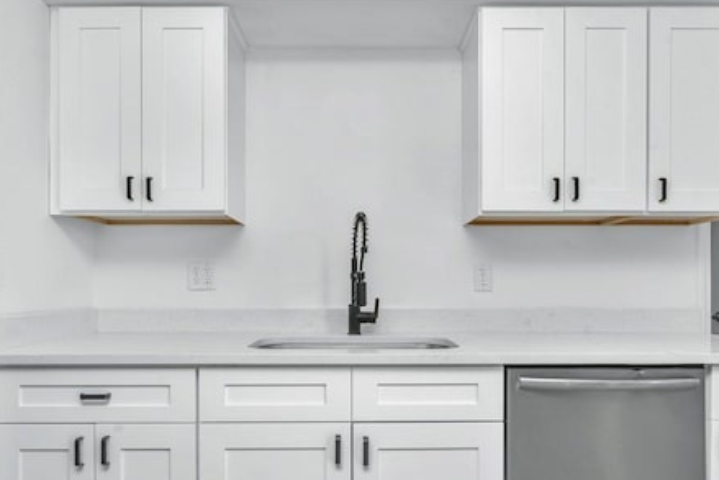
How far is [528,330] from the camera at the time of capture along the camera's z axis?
231cm

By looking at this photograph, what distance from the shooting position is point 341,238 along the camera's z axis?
94.2 inches

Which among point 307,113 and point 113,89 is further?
point 307,113

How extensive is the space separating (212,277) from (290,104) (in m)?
0.78

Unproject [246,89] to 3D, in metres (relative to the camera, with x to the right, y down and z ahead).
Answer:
(-0.46, -0.61, 2.42)

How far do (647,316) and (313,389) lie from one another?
1490 mm

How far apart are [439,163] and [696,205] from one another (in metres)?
0.95

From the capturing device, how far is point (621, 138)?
203 centimetres

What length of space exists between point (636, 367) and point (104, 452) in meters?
1.51

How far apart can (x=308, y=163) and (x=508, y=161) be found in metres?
0.82

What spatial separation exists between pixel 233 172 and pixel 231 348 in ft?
2.42

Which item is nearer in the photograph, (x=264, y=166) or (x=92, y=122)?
(x=92, y=122)

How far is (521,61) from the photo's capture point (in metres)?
2.05

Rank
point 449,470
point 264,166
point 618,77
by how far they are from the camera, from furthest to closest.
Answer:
point 264,166 → point 618,77 → point 449,470

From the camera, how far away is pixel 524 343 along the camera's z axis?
1872mm

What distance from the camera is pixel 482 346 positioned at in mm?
1780

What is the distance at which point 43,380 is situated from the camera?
1.61 meters

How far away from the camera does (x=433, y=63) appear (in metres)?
2.43

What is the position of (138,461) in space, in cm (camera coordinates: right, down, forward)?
(-62, 62, 160)

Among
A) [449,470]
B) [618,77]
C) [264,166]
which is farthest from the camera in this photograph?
[264,166]

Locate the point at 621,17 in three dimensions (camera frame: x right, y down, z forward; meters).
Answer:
(0.90, -0.76, 2.05)

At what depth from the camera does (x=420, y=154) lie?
7.94 ft
